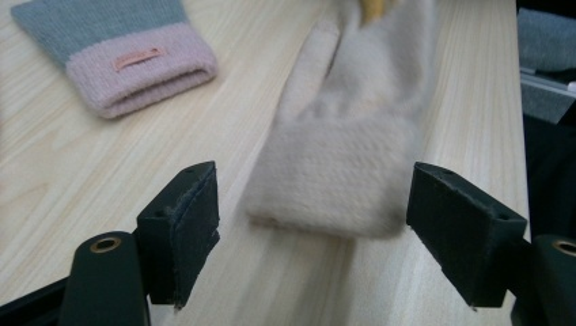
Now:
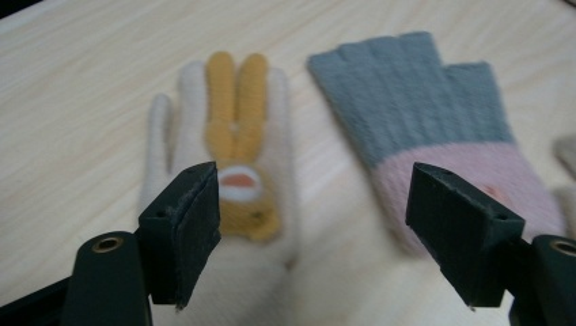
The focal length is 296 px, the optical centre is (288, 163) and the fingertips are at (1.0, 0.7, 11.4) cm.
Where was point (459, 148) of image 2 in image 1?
[138, 35]
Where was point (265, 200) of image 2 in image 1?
out of view
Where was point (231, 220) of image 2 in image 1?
out of view
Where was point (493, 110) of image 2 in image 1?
[173, 7]
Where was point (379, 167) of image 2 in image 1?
[67, 64]
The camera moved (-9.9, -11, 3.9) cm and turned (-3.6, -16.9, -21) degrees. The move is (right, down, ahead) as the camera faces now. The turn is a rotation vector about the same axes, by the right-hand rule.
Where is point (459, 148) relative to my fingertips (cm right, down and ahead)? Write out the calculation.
Match in image 1: (138, 35)
Lens distortion: small
With the camera's turn undone = (138, 35) rotated by (3.6, 16.9, 21) degrees = (286, -5)
Disparity in x = 286 - 459 = -173 px
Pixels from centre = 286 - 288 = -2 px
Depth = (focal length × move right - pixels from centre × move ahead) / disparity = (296 × (-9.9) - (-2) × 3.9) / (-173) = (-2930.4 - (-7.8)) / (-173) = -2922.6 / (-173) = 16.9 cm
Right of the camera = (x - centre x) × depth / focal length = (459 - 288) × 16.9 / 296 = 9.8 cm
Down from the camera = (y - centre y) × depth / focal length = (148 - 163) × 16.9 / 296 = -0.9 cm
Offset = (right, down, depth) - fingertips = (9.8, -0.9, 16.9) - (1.0, 0.7, 11.4) = (8.8, -1.6, 5.5) cm
If I closed now, would that point be between the fingertips? no
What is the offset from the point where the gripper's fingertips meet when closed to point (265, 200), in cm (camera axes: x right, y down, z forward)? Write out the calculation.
Match in image 1: out of view, so can't triangulate
Depth ≈ 15.2 cm
Right of the camera = (x - centre x) × depth / focal length = (265 - 288) × 15.2 / 296 = -1.2 cm
Down from the camera = (y - centre y) × depth / focal length = (200 - 163) × 15.2 / 296 = 1.9 cm
Offset = (right, down, depth) - fingertips = (-1.2, 1.9, 15.2) - (1.0, 0.7, 11.4) = (-2.2, 1.2, 3.8) cm
If I closed now, would that point be between the fingertips? no
